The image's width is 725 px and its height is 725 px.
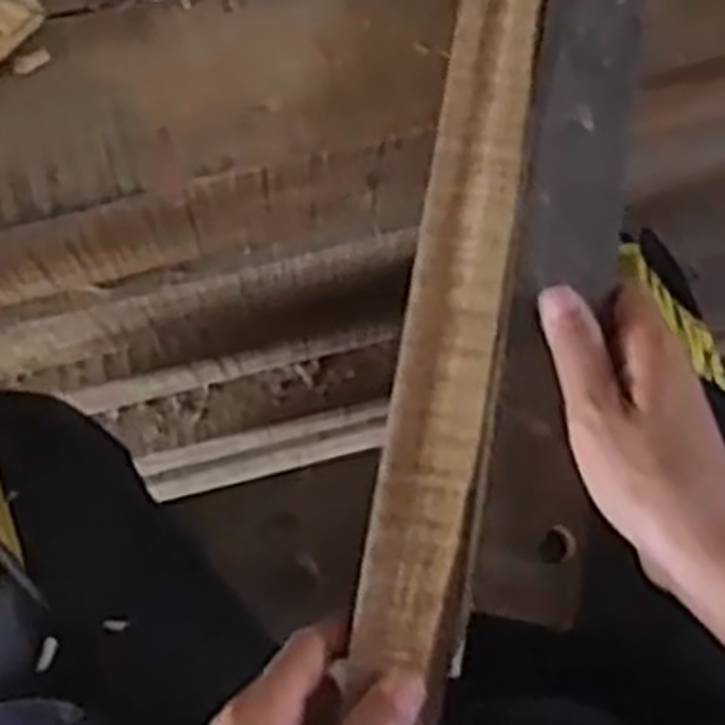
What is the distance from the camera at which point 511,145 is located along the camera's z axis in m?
0.450

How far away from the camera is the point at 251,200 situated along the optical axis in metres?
0.509

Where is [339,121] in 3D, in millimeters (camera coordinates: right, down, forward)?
(-10, -103, 476)

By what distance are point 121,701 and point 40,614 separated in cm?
5.7

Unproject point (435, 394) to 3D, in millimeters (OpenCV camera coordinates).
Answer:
(27, 11, 428)

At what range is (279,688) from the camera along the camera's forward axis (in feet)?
1.311

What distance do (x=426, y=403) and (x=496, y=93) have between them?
0.130 m

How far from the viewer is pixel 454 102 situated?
17.90 inches

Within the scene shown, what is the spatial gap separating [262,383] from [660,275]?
31.8cm

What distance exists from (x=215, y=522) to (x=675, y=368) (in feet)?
2.422

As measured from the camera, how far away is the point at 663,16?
18.53 inches

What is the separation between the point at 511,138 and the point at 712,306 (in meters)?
0.461

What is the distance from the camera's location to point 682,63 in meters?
0.468

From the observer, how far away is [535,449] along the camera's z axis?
42.1 cm

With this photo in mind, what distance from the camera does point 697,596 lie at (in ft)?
1.272

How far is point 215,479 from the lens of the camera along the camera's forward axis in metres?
0.954

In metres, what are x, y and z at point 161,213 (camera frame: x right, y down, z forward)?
(-0.088, -0.066, 0.494)
